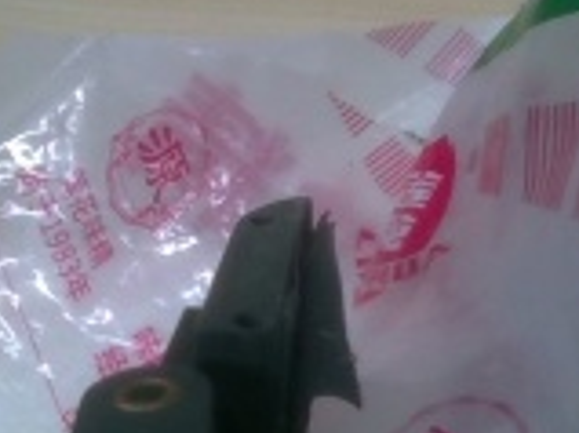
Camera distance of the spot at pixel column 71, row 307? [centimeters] Approximately 16.6 centimeters.
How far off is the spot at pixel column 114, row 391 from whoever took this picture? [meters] Approximately 0.073 meters.
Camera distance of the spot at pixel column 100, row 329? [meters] Approximately 0.159 meters.
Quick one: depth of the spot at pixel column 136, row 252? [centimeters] Approximately 16.5 centimeters.
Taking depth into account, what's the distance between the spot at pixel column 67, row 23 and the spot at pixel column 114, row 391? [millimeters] Approximately 159 millimeters.
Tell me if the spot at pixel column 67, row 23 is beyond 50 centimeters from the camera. Nope.
